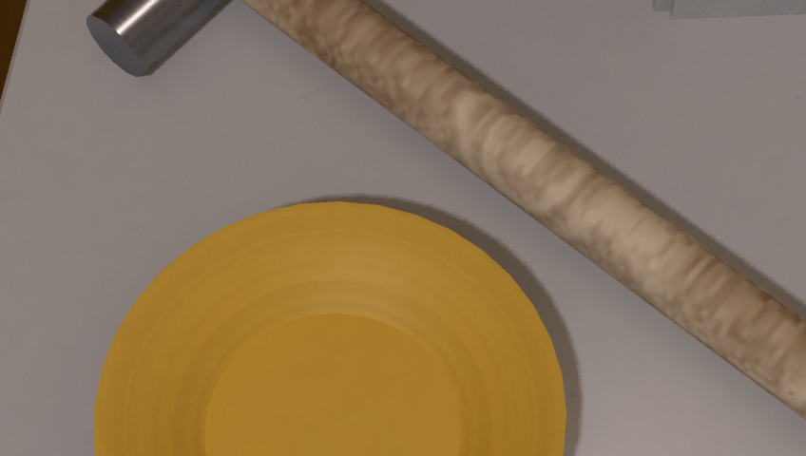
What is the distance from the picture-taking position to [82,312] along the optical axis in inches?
22.96

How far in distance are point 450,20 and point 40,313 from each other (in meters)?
0.174

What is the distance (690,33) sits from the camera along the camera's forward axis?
630 mm

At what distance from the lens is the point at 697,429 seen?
56.2 centimetres

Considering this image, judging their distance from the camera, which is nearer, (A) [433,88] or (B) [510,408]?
(B) [510,408]

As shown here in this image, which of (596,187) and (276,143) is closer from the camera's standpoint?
(596,187)

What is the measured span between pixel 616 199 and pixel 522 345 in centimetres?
5.6

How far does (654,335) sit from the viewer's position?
577mm

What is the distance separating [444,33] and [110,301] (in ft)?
0.490

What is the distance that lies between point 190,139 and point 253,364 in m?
0.088

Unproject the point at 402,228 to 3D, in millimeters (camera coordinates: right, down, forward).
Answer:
(0, 0, 574)

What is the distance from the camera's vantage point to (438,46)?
62.9 cm

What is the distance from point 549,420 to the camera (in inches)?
21.36

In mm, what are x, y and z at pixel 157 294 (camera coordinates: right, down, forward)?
(-76, 21, 563)

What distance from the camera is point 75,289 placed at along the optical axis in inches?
23.12

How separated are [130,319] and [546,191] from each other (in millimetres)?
136

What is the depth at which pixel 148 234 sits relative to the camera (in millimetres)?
596

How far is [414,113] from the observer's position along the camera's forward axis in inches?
23.40

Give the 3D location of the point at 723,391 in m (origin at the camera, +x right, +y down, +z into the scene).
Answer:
(0.100, 0.051, 0.568)

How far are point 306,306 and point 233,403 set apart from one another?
0.128 feet
